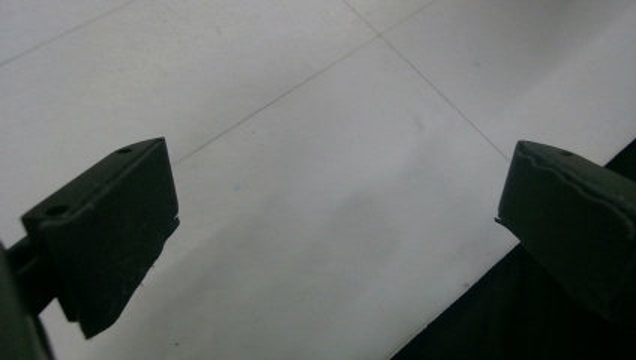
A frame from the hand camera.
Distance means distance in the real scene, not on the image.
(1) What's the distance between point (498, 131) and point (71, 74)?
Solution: 7.5 inches
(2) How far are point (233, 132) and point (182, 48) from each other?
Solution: 2.1 inches
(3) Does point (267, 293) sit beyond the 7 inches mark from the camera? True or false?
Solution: false
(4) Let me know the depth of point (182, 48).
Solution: 6.0 inches
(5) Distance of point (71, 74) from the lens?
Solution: 5.8 inches
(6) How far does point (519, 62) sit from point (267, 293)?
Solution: 5.9 inches
